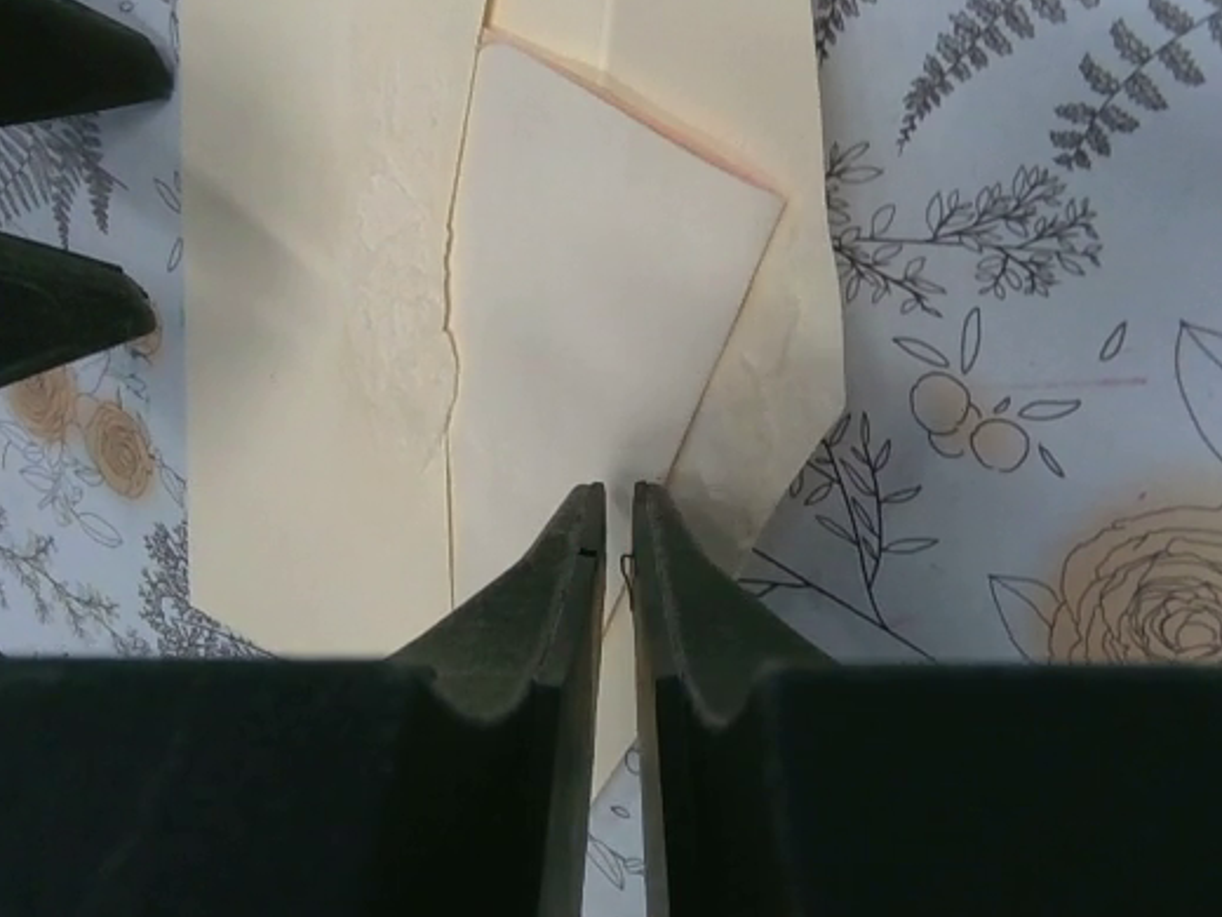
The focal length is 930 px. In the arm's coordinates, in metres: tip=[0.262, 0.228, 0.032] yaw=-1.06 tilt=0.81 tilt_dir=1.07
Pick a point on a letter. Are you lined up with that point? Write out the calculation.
Letter: at (659, 118)
Where the gripper would land if it went straight down: (627, 497)
Offset right in the image: about -0.002 m
Offset up in the image: about 0.061 m
Image right, in the arm's axes = (cos(yaw), sin(yaw)) = (cos(-1.06), sin(-1.06)) = (0.489, -0.872)
Image up, in the arm's axes = (-sin(yaw), cos(yaw)) = (0.872, 0.489)
Move = offset right * image right + offset up * image up = -0.002 * (0.489, -0.872) + 0.061 * (0.872, 0.489) = (0.052, 0.032) m
Target = tip + move = (0.262, 0.228) + (0.052, 0.032) = (0.314, 0.260) m
Length of the move = sqrt(0.052^2 + 0.032^2) = 0.061 m
Lined up (within 0.02 m)? 0.061 >= 0.02, so no
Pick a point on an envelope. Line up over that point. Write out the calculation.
Envelope: at (320, 116)
Where the gripper would land if it went straight down: (627, 497)
Offset right in the image: about -0.081 m
Offset up in the image: about 0.065 m
Image right, in the arm's axes = (cos(yaw), sin(yaw)) = (cos(-1.06), sin(-1.06)) = (0.489, -0.872)
Image up, in the arm's axes = (-sin(yaw), cos(yaw)) = (0.872, 0.489)
Move = offset right * image right + offset up * image up = -0.081 * (0.489, -0.872) + 0.065 * (0.872, 0.489) = (0.017, 0.102) m
Target = tip + move = (0.262, 0.228) + (0.017, 0.102) = (0.279, 0.330) m
Length of the move = sqrt(0.017^2 + 0.102^2) = 0.103 m
Lined up to begin with (within 0.02 m)? 0.103 >= 0.02, so no
